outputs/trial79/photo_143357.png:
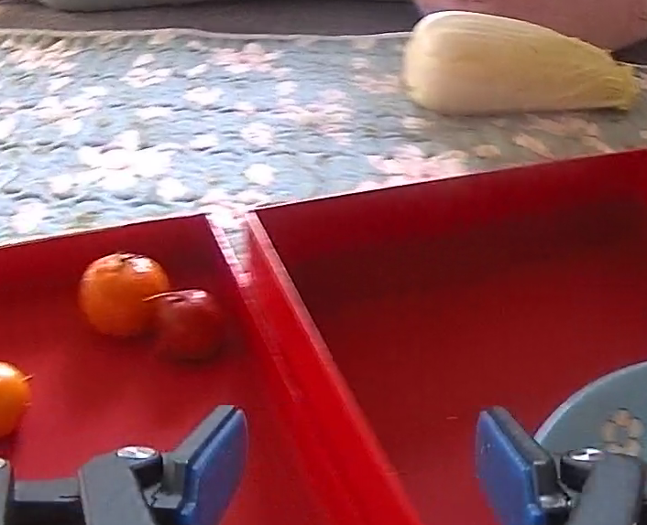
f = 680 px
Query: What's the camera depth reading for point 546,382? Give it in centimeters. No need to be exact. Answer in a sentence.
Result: It's about 29 cm away.
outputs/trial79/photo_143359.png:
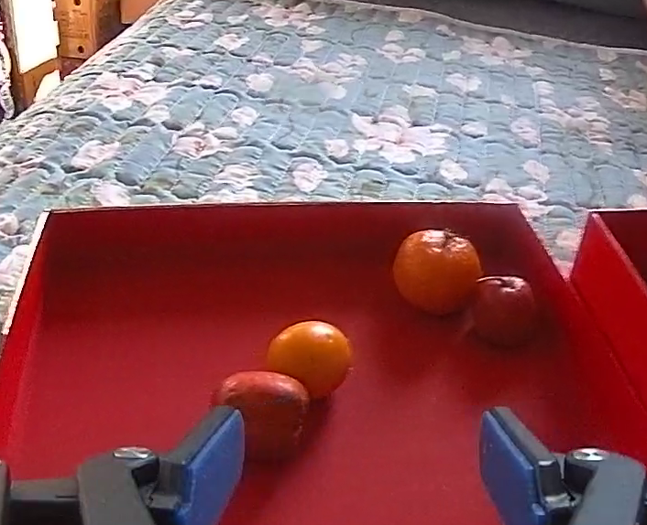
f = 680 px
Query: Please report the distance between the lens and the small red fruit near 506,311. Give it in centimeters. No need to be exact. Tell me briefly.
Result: Maybe 29 cm.
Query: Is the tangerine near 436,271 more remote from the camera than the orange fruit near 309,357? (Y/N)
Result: Y
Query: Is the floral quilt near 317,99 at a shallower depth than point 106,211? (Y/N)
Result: N
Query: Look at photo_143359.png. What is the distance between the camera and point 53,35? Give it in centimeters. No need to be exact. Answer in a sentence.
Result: I'd estimate 162 cm.
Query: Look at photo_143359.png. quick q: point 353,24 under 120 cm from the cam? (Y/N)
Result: Y
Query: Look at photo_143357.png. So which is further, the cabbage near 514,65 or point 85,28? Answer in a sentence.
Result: I'd go with point 85,28.
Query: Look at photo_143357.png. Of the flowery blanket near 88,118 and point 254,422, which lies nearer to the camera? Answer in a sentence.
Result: That would be point 254,422.
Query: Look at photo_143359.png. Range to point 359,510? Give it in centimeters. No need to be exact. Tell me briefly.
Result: Maybe 23 cm.
